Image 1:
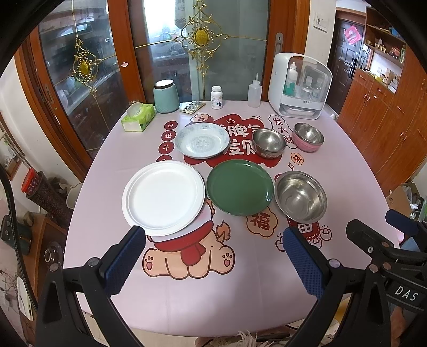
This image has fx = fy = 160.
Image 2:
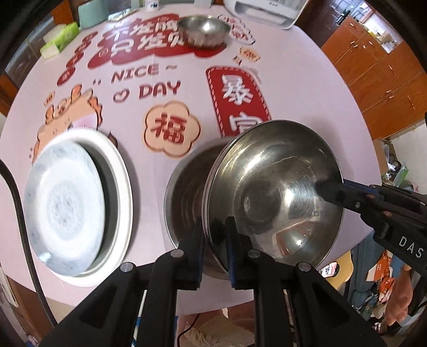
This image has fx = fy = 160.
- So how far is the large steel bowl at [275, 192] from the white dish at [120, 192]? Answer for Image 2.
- ~17.0 centimetres
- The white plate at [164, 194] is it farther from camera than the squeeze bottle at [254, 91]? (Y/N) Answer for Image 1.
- N
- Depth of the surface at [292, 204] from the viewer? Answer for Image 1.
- ~40.2 centimetres
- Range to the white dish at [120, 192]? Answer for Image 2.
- ~17.3 centimetres
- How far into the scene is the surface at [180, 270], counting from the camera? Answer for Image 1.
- ~31.3 centimetres
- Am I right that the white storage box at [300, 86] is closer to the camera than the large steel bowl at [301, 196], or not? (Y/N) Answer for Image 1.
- N
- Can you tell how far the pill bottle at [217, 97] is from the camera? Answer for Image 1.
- ~63.7 centimetres
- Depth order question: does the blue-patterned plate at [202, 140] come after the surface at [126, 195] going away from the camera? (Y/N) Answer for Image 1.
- Y
